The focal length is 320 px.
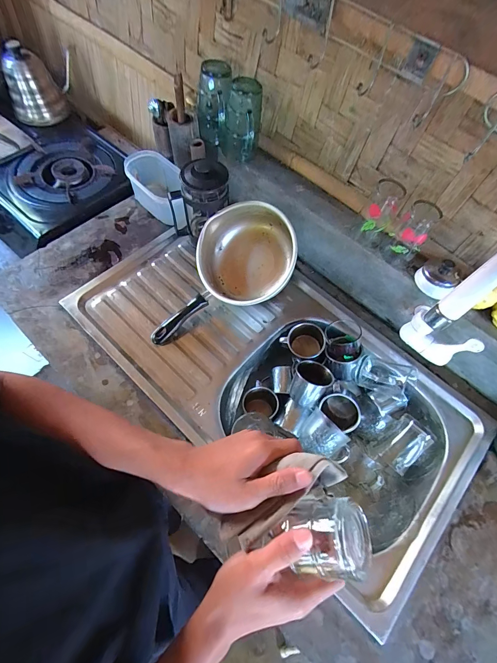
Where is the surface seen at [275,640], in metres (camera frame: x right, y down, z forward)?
(0.093, 1.069, 1.088)

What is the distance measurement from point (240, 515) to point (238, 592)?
0.197 ft

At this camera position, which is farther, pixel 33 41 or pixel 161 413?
pixel 33 41

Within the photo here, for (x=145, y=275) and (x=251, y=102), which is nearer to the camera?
(x=251, y=102)

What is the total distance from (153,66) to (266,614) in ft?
3.37

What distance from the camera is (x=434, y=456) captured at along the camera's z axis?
57.0 centimetres

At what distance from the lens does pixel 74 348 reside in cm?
59.5

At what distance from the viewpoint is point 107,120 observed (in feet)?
3.32

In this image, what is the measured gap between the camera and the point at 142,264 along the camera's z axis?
0.69m

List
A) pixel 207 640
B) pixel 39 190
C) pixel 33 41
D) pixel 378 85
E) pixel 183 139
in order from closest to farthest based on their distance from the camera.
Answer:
1. pixel 207 640
2. pixel 378 85
3. pixel 183 139
4. pixel 39 190
5. pixel 33 41

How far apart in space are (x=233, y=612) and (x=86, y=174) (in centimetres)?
96.7

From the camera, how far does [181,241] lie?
28.68 inches

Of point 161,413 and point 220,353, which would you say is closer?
point 161,413

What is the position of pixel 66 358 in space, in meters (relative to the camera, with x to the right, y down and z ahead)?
(-0.335, 0.049, 0.583)

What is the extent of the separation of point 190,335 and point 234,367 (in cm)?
11.2

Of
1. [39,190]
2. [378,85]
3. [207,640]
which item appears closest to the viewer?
[207,640]

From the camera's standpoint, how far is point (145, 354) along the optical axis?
0.60m

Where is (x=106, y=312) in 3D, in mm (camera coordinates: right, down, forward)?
(-287, -39, 641)

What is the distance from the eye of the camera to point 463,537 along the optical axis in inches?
19.50

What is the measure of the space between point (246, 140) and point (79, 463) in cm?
61.3

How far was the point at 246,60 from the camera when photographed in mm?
604

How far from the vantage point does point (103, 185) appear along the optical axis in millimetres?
826

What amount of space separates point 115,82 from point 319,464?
1103mm
